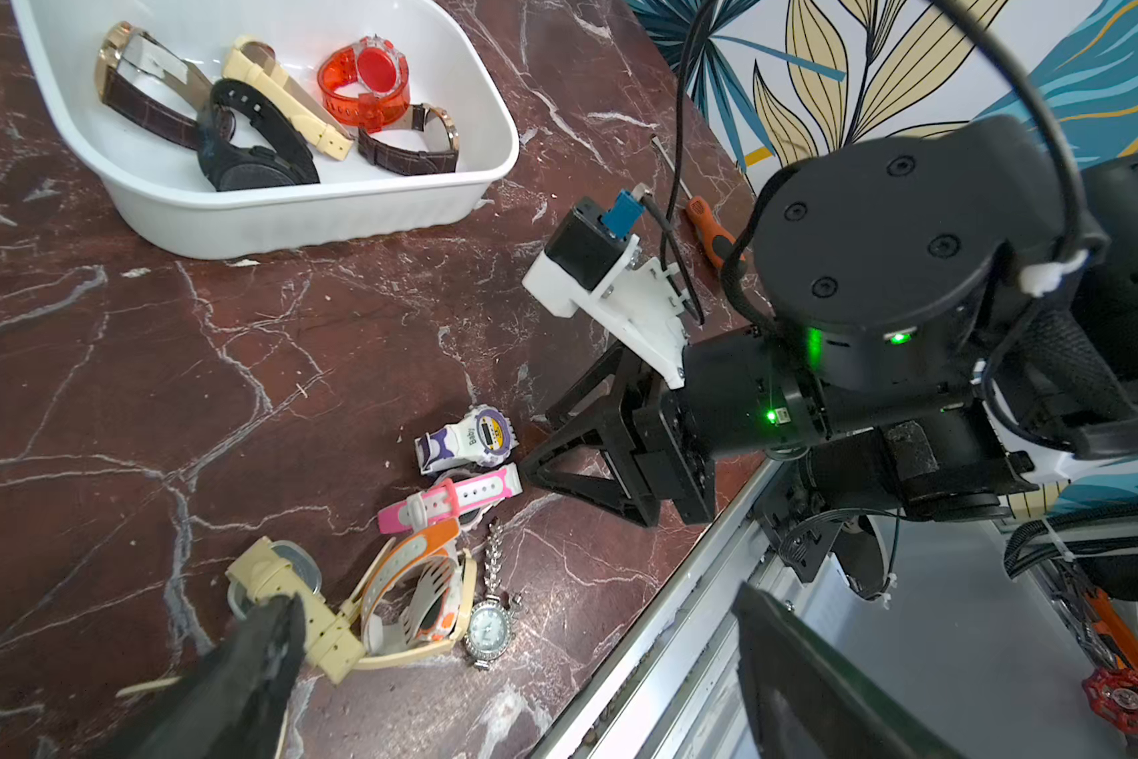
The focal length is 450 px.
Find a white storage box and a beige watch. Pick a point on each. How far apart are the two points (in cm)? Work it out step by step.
White storage box: at (307, 8), depth ~ 30.1 cm
Beige watch: at (254, 66), depth ~ 27.0 cm
Gap in the image plane ~ 5.8 cm
Depth gap = 30.1 - 27.0 = 3.1 cm
Total distance = sqrt(gap in the image plane**2 + depth gap**2) = sqrt(5.8**2 + 3.1**2) = 6.6 cm
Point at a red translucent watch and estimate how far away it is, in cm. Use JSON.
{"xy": [369, 63], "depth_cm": 33.2}
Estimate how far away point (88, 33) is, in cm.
23.7
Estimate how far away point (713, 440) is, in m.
0.214
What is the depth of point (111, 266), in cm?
22.9
